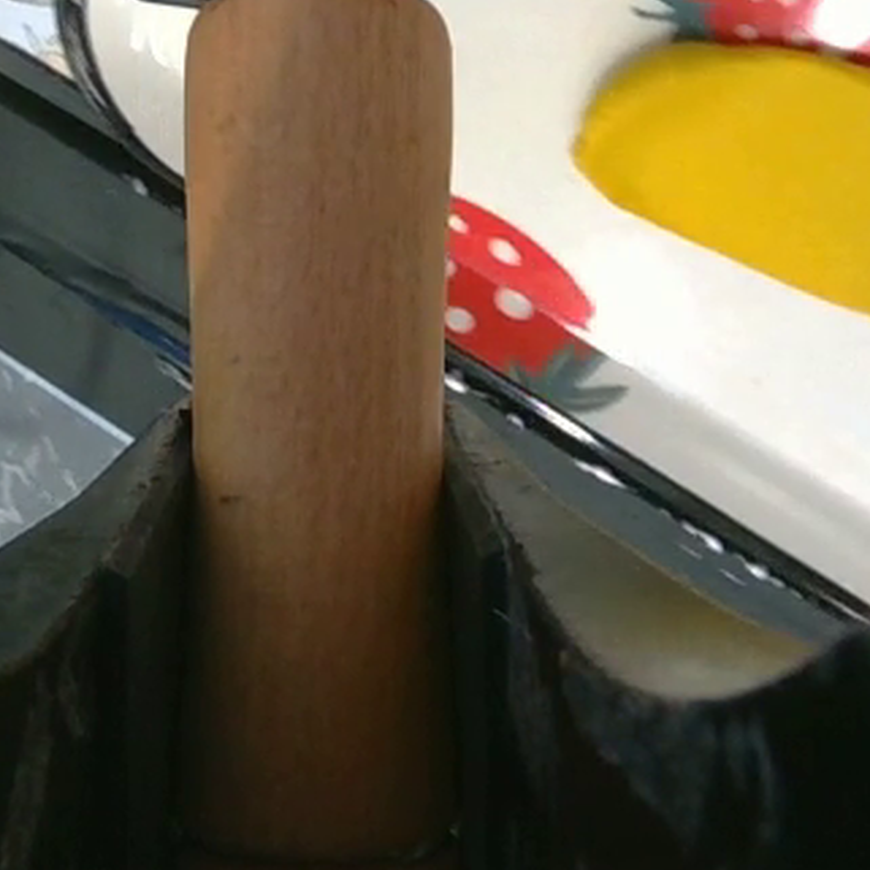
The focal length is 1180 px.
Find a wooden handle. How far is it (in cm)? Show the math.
Pixel: (318, 47)
Opposite edges: (193, 418), (440, 418)
Size in pixels = 440 - 193 = 247 px
True size ≈ 2.5 cm
Distance from the camera = focal length * true size / size in pixels = 1180 * 2.5 / 247 = 11.9 cm
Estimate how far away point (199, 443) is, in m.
0.12
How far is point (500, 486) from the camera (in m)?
0.11
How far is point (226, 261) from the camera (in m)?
0.12
